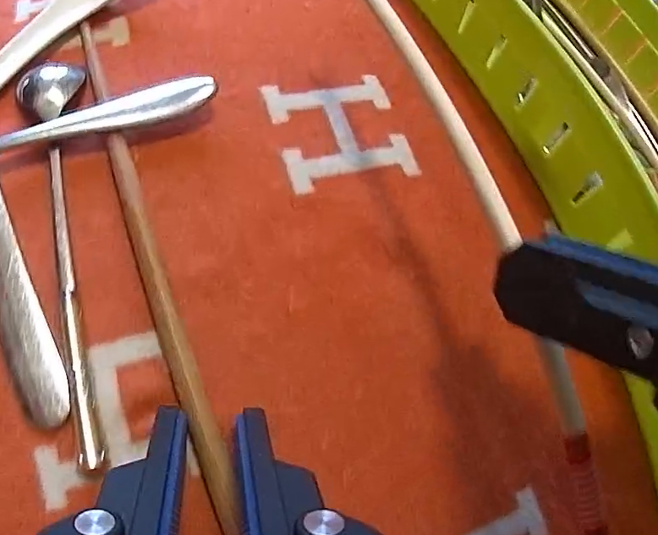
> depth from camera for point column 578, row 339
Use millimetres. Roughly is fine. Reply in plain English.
It's about 96 millimetres away.
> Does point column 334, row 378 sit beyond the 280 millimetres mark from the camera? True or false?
false
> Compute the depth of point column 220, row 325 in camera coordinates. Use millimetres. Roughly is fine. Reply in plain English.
About 137 millimetres.
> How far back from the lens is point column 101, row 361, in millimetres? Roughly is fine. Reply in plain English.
I'd say 125 millimetres.
